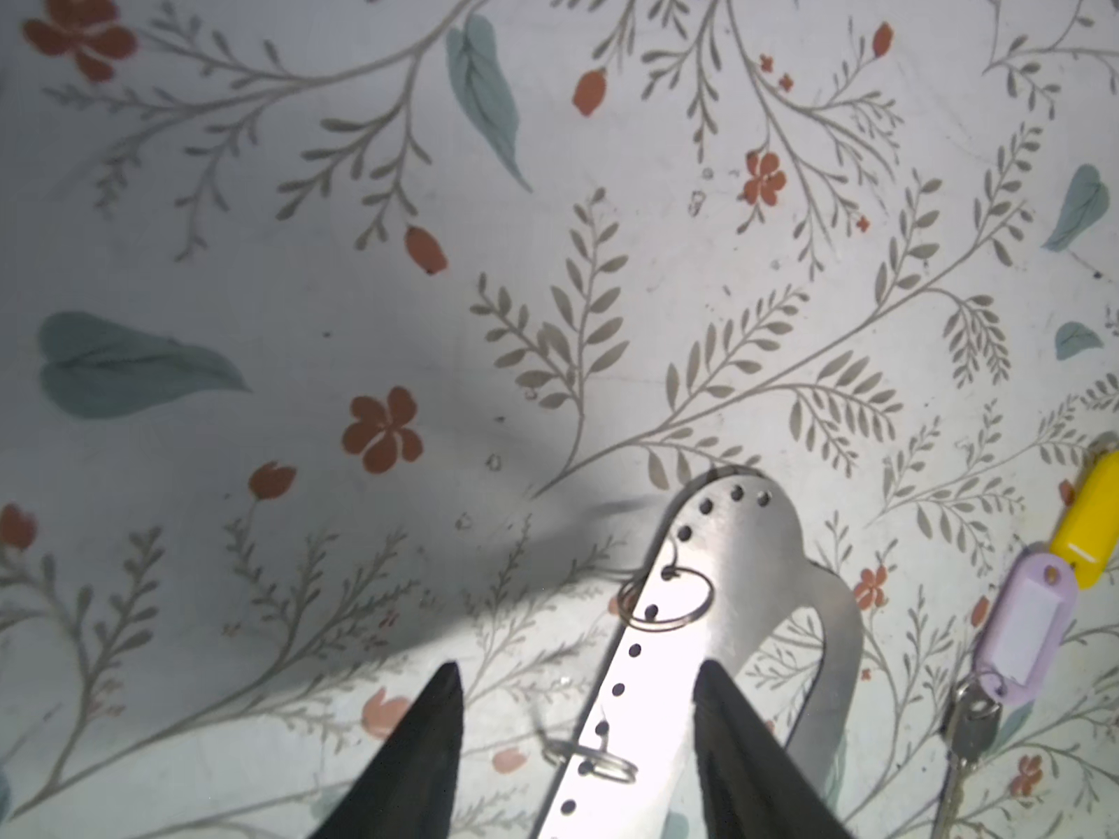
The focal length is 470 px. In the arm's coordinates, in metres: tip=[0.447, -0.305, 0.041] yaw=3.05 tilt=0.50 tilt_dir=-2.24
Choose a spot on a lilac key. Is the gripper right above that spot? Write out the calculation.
Lilac key: pixel (1031, 616)
Going straight down, the gripper lands at: (552, 634)
Error right in the image ~ 0.160 m
Error up in the image ~ -0.014 m (as if seen from straight overhead; perspective puts the point's pixel above the landing spot)
Image right, in the arm's axes = (cos(yaw), sin(yaw)) = (cos(3.05), sin(3.05)) = (-0.996, 0.091)
Image up, in the arm's axes = (-sin(yaw), cos(yaw)) = (-0.091, -0.996)
Move = error right * image right + error up * image up = 0.160 * (-0.996, 0.091) + (-0.014) * (-0.091, -0.996) = (-0.158, 0.029) m
Goal = tip + move = (0.447, -0.305) + (-0.158, 0.029) = (0.289, -0.276) m
Distance to move = sqrt((-0.158)**2 + 0.029**2) = 0.161 m
Lined up (within 0.02 m)? 0.161 >= 0.02, so no
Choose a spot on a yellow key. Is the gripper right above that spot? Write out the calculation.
Yellow key: pixel (1096, 519)
Going straight down, the gripper lands at: (552, 634)
Error right in the image ~ 0.184 m
Error up in the image ~ 0.014 m
Image right, in the arm's axes = (cos(yaw), sin(yaw)) = (cos(3.05), sin(3.05)) = (-0.996, 0.091)
Image up, in the arm's axes = (-sin(yaw), cos(yaw)) = (-0.091, -0.996)
Move = error right * image right + error up * image up = 0.184 * (-0.996, 0.091) + 0.014 * (-0.091, -0.996) = (-0.185, 0.003) m
Goal = tip + move = (0.447, -0.305) + (-0.185, 0.003) = (0.262, -0.302) m
Distance to move = sqrt((-0.185)**2 + 0.003**2) = 0.185 m
Lined up (within 0.02 m)? 0.185 >= 0.02, so no
